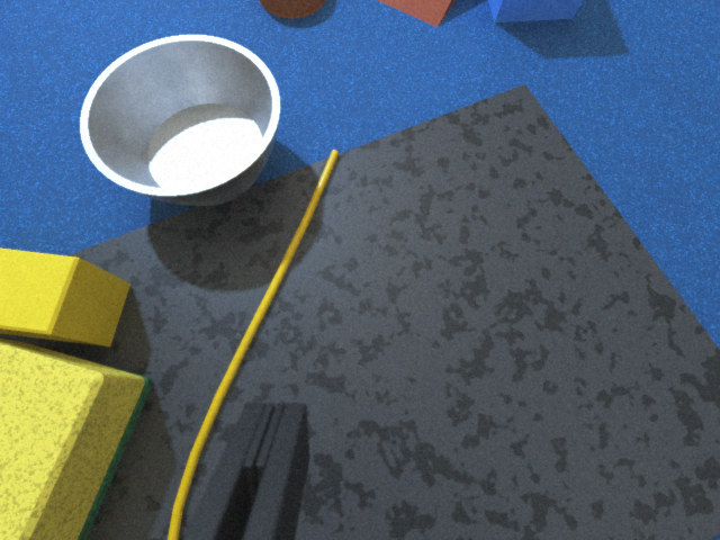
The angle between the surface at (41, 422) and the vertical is 90 degrees.
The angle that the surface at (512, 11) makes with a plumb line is 0 degrees.
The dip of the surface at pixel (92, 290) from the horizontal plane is 90 degrees.
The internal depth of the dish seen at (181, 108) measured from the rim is 30 millimeters.
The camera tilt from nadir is 18 degrees.
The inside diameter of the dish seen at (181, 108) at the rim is 83 millimeters.
